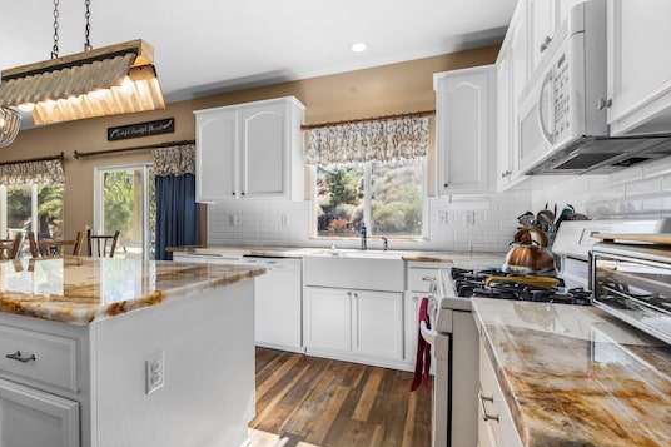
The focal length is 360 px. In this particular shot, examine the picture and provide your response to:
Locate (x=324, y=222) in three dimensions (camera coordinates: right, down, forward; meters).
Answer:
(-0.12, -0.01, 3.65)

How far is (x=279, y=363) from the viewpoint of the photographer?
2793 millimetres

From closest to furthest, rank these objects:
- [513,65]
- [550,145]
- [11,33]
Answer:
[550,145] → [513,65] → [11,33]

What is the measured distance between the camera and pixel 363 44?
9.99 feet

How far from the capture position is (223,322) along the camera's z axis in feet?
5.00

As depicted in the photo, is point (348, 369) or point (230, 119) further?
point (230, 119)

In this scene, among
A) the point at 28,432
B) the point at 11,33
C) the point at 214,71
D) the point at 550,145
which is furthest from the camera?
the point at 214,71

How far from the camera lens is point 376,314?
2.75m

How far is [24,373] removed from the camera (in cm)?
101

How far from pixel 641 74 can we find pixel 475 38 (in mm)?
2392

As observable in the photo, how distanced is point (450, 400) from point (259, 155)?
2.73m

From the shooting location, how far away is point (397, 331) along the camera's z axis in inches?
106

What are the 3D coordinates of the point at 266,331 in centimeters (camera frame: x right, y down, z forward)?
(-62, 95, 310)

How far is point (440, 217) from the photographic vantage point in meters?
3.26

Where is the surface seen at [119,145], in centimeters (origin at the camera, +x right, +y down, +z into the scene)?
(-284, -102, 455)

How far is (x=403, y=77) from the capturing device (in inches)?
132

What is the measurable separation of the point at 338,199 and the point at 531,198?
1.66m

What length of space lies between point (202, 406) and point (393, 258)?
170 cm

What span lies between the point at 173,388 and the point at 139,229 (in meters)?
3.91

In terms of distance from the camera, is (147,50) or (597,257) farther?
(147,50)

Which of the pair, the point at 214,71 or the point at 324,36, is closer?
the point at 324,36

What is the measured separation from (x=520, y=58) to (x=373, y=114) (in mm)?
1546

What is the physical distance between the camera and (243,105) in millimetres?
3449
